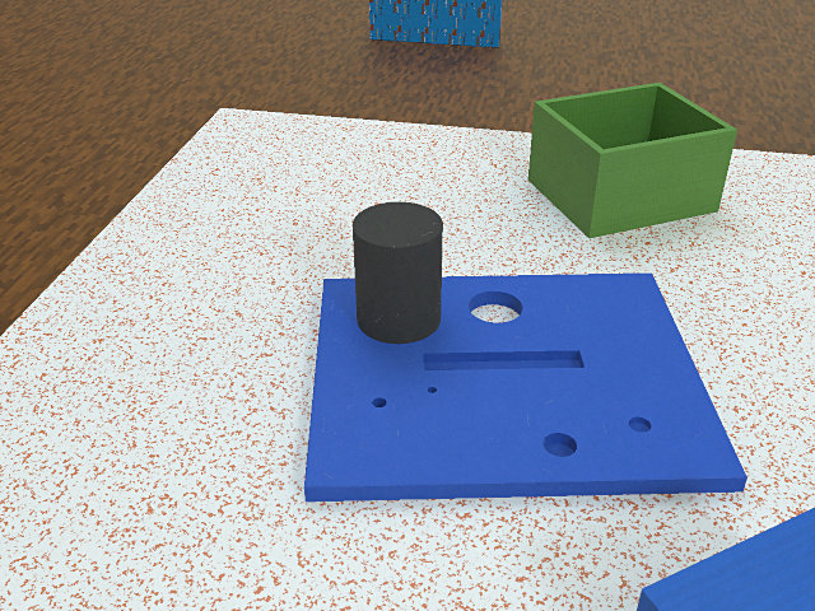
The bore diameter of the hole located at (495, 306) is 28 millimetres.
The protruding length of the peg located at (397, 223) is 55 millimetres.
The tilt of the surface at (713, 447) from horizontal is 0 degrees.
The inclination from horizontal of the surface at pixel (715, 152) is 90 degrees.
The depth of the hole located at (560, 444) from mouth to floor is 6 millimetres.
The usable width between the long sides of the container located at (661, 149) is 72 millimetres.
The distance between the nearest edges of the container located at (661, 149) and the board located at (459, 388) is 51 millimetres.
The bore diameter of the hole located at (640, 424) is 10 millimetres.
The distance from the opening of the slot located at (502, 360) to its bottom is 6 millimetres.
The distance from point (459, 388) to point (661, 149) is 208 millimetres.
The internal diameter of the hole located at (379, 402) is 7 millimetres.
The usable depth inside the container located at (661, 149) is 51 millimetres.
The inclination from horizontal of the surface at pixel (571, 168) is 90 degrees.
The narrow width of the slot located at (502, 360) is 13 millimetres.
